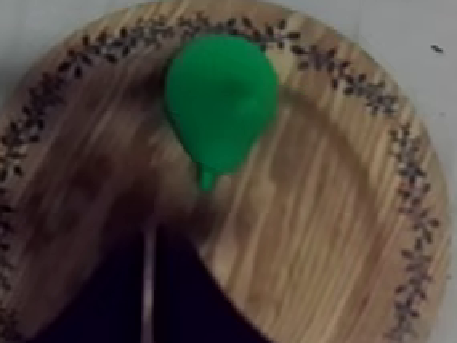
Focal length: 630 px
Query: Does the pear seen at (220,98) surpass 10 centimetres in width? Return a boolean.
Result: False
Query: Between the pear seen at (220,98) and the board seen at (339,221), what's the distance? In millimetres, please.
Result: 117 millimetres
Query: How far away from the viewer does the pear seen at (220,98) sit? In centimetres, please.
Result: Close to 33.3 centimetres.
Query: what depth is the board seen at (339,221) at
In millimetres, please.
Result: It's roughly 375 millimetres from the lens.
